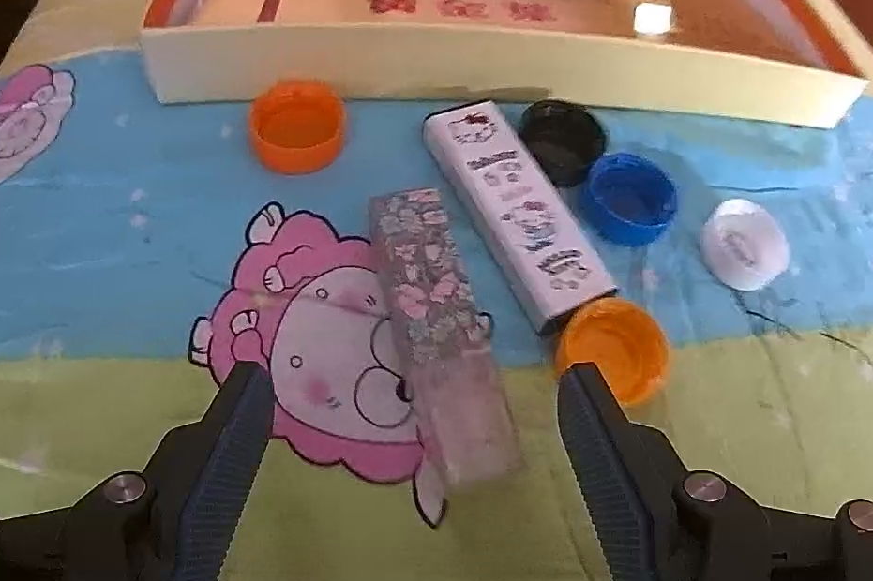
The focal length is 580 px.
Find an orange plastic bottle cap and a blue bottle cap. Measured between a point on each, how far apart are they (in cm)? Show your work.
Orange plastic bottle cap: pixel (297, 124), depth ≈ 18.2 cm
Blue bottle cap: pixel (630, 200), depth ≈ 18.0 cm
Difference in the image plane ≈ 11.0 cm
Depth difference = 18.2 - 18.0 = 0.2 cm
Straight-line distance = √(difference in the image plane² + depth difference²) = √(11.0² + 0.2²) = 11.0 cm
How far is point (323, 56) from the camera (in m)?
0.179
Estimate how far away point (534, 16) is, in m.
0.221
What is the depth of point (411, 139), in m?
0.190
